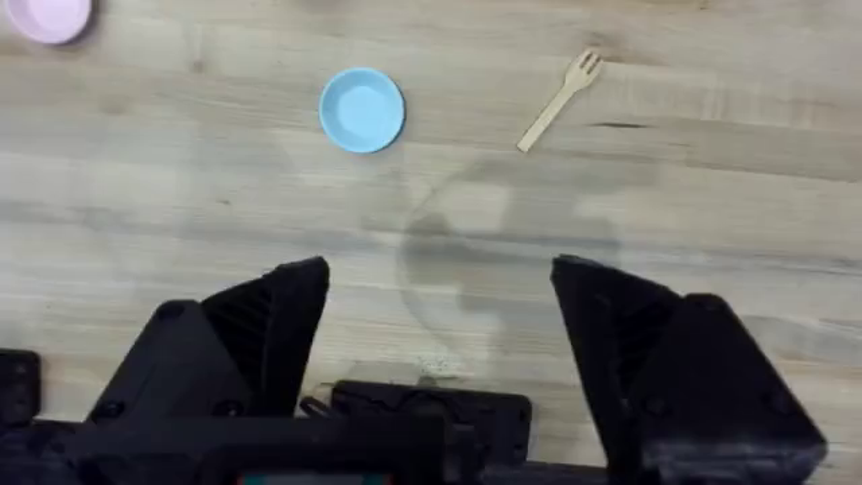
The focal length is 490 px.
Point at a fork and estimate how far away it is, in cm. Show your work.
Pixel: (582, 72)
Edge pixels: (523, 135), (598, 55)
Size in pixels = √((598 − 523)² + (135 − 55)²) = 110 px
True size ≈ 10.1 cm
Distance from the camera = focal length × true size ÷ size in pixels = 490 × 10.1 ÷ 110 = 45.0 cm
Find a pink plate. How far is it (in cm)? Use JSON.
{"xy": [49, 20], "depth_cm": 45.6}
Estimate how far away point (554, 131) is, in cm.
47.2
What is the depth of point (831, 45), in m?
0.46
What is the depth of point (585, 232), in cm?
48.2
